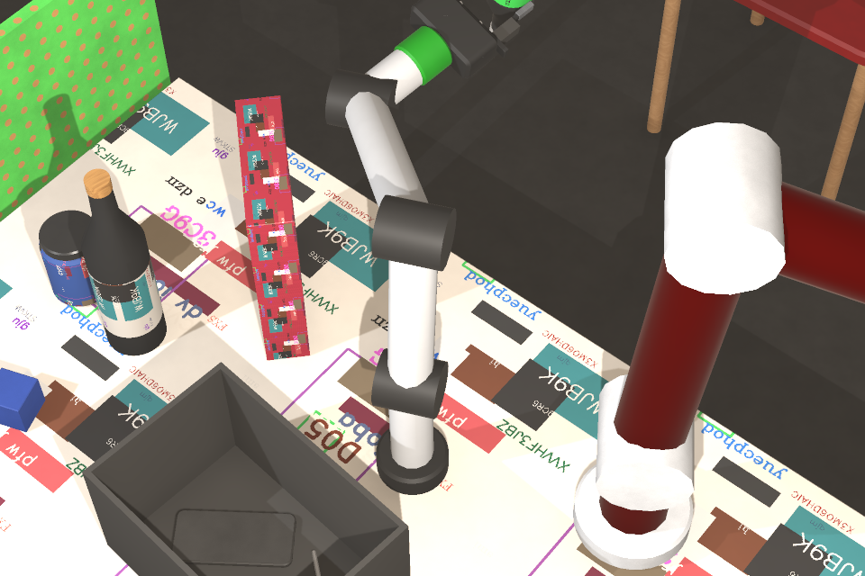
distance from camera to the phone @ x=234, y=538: 1.93 m
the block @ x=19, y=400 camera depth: 1.99 m
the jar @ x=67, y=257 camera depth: 2.05 m
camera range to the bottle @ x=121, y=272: 1.95 m
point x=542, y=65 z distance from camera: 3.38 m
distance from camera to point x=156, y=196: 2.25 m
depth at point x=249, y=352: 2.09 m
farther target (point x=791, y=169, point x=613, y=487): point x=791, y=169
